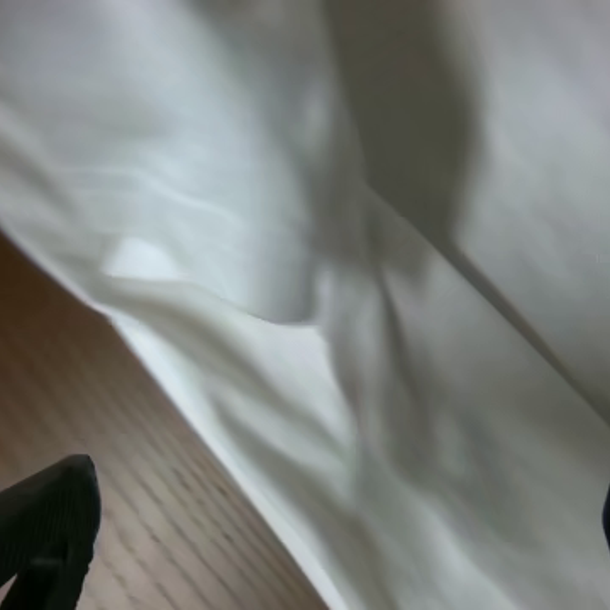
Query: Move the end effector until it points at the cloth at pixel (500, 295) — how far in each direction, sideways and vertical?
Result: 4.7 centimeters right and 0.1 centimeters up
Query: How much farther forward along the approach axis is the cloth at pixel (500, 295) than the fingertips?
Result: 8.8 centimeters
